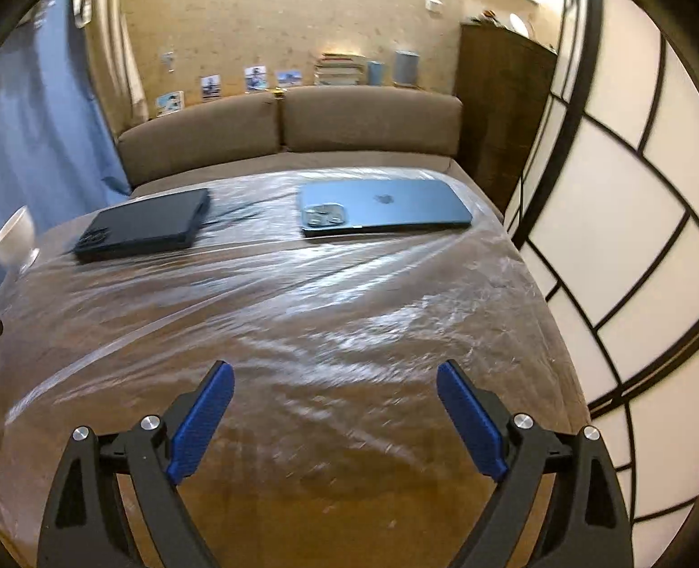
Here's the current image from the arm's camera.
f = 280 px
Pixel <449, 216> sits 0.204 metres from the camera.
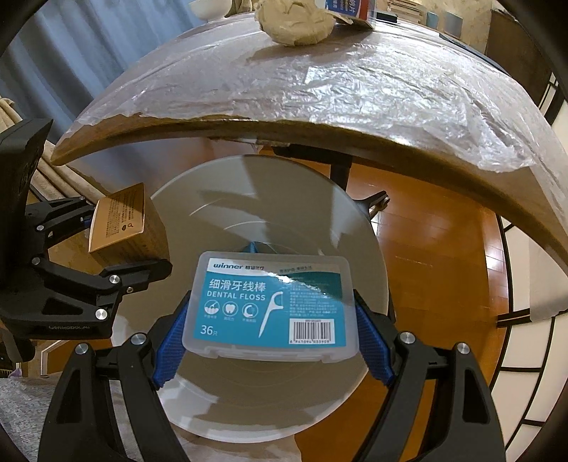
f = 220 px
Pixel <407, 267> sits 0.834 metres from the camera.
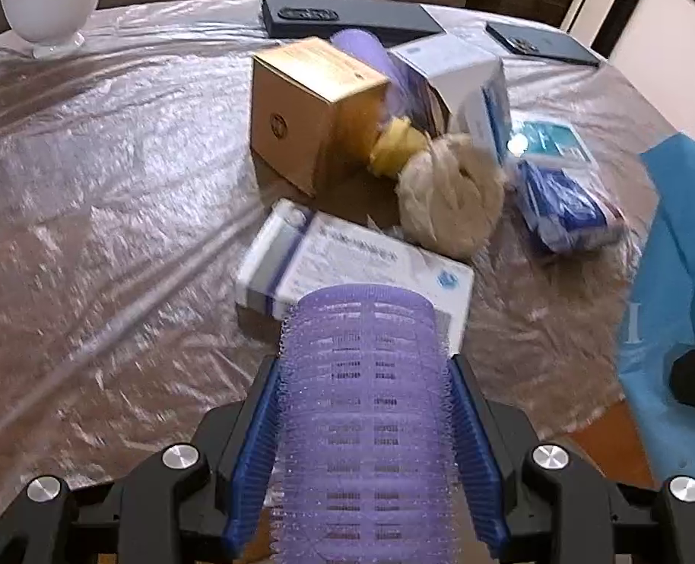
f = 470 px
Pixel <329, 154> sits 0.221 metres from the camera.
